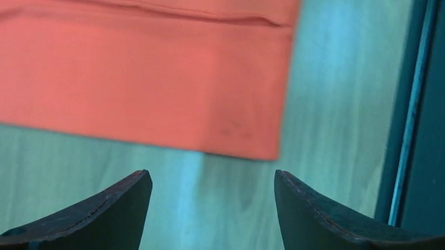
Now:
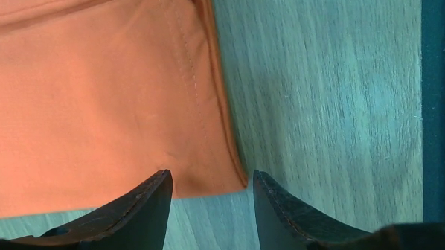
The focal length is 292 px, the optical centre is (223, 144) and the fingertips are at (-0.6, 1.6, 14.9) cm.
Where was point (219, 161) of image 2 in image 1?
[265, 137]
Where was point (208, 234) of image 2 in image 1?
[234, 188]
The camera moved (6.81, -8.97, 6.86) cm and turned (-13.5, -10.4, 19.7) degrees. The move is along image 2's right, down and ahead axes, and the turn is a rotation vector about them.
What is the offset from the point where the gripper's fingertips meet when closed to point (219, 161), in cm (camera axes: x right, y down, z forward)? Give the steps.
In image 1: (265, 137)
Lens distortion: small
Corrected for the turn = (265, 137) rotated by (13.5, 10.4, -19.7) degrees = (306, 41)
Shift in y = 41 - 161 = -120 px
Pixels from centre = 41 - 144 = -103 px
Depth = (focal length * move down - pixels from centre * move ahead) / shift = (292 * (-8.97) - (-103) * 6.86) / (-120) = (-2619.24 - (-706.58)) / (-120) = -1912.66 / (-120) = 15.9 cm
Right of the camera = (x - centre x) * depth / focal length = (219 - 223) * 15.9 / 292 = -0.2 cm
Down from the camera = (y - centre y) * depth / focal length = (161 - 144) * 15.9 / 292 = 0.9 cm
Offset = (right, down, depth) - fingertips = (-0.2, 0.9, 15.9) - (-0.6, 1.6, 14.9) = (0.4, -0.7, 1.0) cm
If I closed now, would that point be between the fingertips? maybe
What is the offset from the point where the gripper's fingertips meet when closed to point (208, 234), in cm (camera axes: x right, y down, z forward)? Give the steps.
In image 1: (234, 188)
Lens distortion: small
Corrected for the turn = (234, 188) rotated by (13.5, 10.4, -19.7) degrees = (290, 105)
Shift in y = 105 - 234 = -129 px
Pixels from centre = 105 - 144 = -39 px
Depth = (focal length * move down - pixels from centre * move ahead) / shift = (292 * (-8.97) - (-39) * 6.86) / (-129) = (-2619.24 - (-267.54)) / (-129) = -2351.7 / (-129) = 18.2 cm
Right of the camera = (x - centre x) * depth / focal length = (208 - 223) * 18.2 / 292 = -0.9 cm
Down from the camera = (y - centre y) * depth / focal length = (234 - 144) * 18.2 / 292 = 5.6 cm
Offset = (right, down, depth) - fingertips = (-0.9, 5.6, 18.2) - (-0.6, 1.6, 14.9) = (-0.3, 4.0, 3.3) cm
If I closed now, would that point be between the fingertips? no
